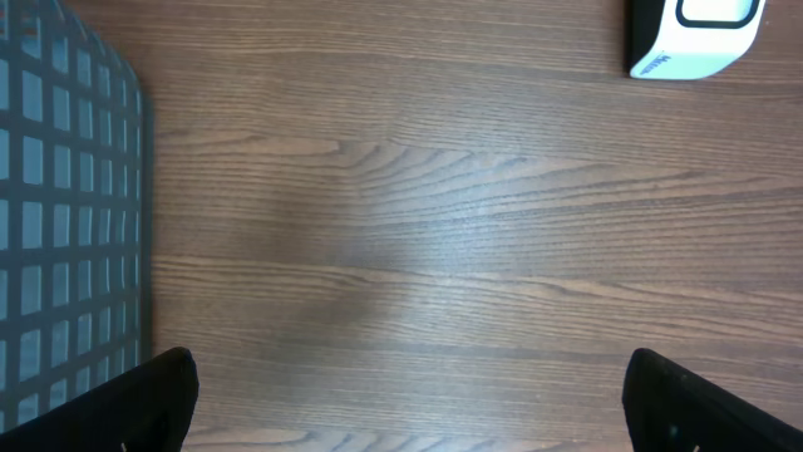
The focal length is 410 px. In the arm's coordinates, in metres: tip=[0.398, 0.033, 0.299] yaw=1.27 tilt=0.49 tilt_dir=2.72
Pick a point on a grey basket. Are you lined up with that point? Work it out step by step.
Grey basket: pixel (77, 148)
Going straight down, the gripper lands at: (381, 273)
Offset right in the picture ~ -0.203 m
Offset up in the picture ~ 0.089 m
Picture right, in the arm's axes = (cos(yaw), sin(yaw)) = (cos(1.27), sin(1.27)) = (0.296, 0.955)
Picture up, in the arm's axes = (-sin(yaw), cos(yaw)) = (-0.955, 0.296)
Move = offset right * picture right + offset up * picture up = -0.203 * (0.296, 0.955) + 0.089 * (-0.955, 0.296) = (-0.145, -0.168) m
Target = tip + move = (0.398, 0.033) + (-0.145, -0.168) = (0.253, -0.135) m
Distance to move = sqrt((-0.145)**2 + (-0.168)**2) = 0.222 m
Lined up (within 0.02 m)? 0.222 >= 0.02, so no
